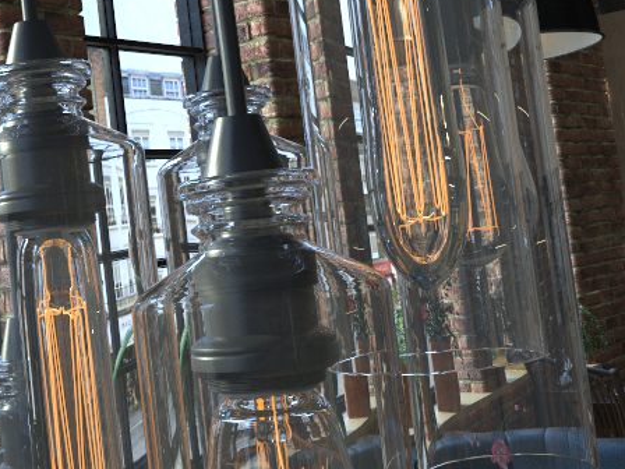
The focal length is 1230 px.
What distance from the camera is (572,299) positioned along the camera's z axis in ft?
1.88

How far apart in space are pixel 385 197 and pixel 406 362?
0.06 m

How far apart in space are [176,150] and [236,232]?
11.7 feet

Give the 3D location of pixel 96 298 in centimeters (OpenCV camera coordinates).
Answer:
(-8, 2, 44)

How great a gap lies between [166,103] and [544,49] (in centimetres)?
139

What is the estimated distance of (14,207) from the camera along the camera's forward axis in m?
0.43

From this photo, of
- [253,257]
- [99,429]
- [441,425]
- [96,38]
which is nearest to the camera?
[253,257]

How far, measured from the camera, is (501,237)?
17.8 inches

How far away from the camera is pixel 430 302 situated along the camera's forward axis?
0.44m

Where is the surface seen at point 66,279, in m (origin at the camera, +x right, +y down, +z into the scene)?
(-0.09, 0.02, 0.43)

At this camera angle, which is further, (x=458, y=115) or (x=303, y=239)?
(x=458, y=115)

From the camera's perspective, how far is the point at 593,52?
6607 millimetres

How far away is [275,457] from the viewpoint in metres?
0.34

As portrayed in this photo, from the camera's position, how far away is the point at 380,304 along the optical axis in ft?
1.18

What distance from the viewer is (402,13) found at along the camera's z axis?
444 millimetres

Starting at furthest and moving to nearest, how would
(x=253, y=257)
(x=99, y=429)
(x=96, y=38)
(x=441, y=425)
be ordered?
1. (x=96, y=38)
2. (x=441, y=425)
3. (x=99, y=429)
4. (x=253, y=257)

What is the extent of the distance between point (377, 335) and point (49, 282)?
136 mm

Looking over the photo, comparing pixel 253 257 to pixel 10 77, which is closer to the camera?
pixel 253 257

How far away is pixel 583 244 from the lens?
6124mm

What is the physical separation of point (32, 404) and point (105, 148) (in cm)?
10

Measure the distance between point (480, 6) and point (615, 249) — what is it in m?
6.22

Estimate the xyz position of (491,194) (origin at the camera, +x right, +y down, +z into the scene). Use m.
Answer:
(0.06, -0.01, 0.45)
